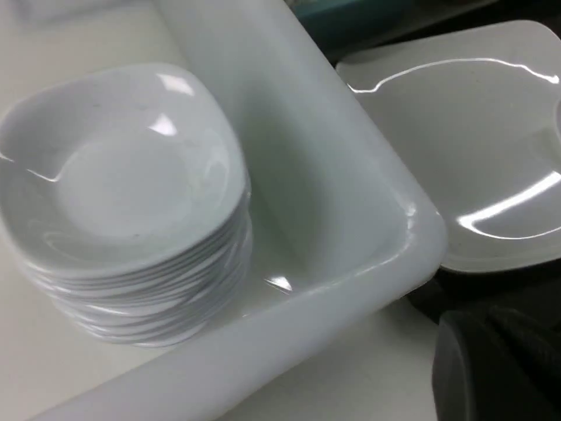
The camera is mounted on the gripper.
The camera sees point x=173, y=227 at a depth of 280 millimeters.
The range from the camera to point x=379, y=386 is 364 millimeters.
Measured from the camera, point x=87, y=79 is 294 millimeters away.
Along the camera's viewing axis, point x=13, y=351 is 356 millimeters out.
For point x=425, y=94 versus point x=344, y=401, the deeper object is point x=425, y=94.
